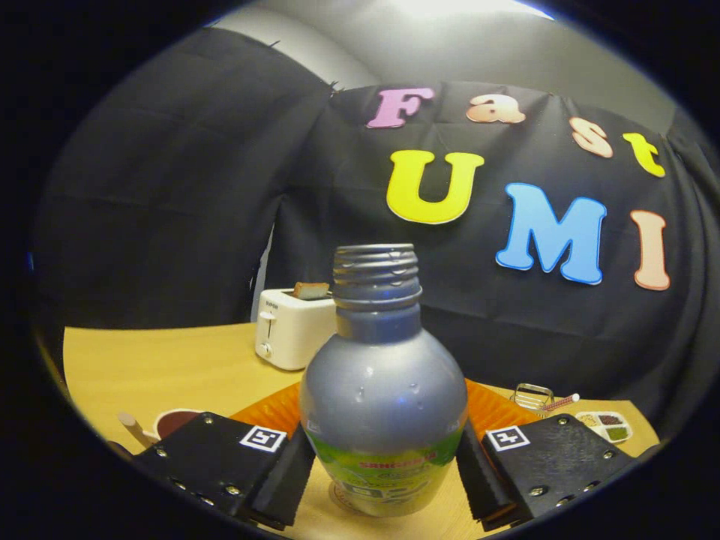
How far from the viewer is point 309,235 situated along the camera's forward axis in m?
0.941

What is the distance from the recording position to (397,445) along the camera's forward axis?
6.0 centimetres

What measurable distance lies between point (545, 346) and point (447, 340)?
0.282 meters

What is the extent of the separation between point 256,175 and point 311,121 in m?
0.479

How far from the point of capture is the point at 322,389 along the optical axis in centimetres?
7.4

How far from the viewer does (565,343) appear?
448 millimetres

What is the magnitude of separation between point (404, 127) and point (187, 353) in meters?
1.067

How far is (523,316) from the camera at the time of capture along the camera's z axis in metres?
0.525

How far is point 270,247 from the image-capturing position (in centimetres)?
106.5

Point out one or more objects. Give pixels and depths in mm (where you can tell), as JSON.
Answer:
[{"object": "orange coaster", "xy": [271, 409], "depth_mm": 92}, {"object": "uncapped bottle", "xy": [384, 405], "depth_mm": 64}, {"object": "toaster", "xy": [291, 326], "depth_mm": 445}, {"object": "tabletop", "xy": [159, 367]}]

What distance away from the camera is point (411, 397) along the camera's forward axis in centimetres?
6.5

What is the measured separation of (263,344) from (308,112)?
126.7 centimetres

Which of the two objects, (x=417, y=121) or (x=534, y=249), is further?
(x=417, y=121)

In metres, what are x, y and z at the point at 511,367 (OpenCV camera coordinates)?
(0.402, 0.300, 0.517)

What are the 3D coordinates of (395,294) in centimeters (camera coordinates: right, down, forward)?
(1.1, 0.9, 7.6)

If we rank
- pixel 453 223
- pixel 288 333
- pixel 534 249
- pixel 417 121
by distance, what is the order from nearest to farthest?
pixel 288 333, pixel 534 249, pixel 453 223, pixel 417 121

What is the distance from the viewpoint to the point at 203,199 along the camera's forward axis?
800 millimetres

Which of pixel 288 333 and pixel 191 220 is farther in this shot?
pixel 191 220
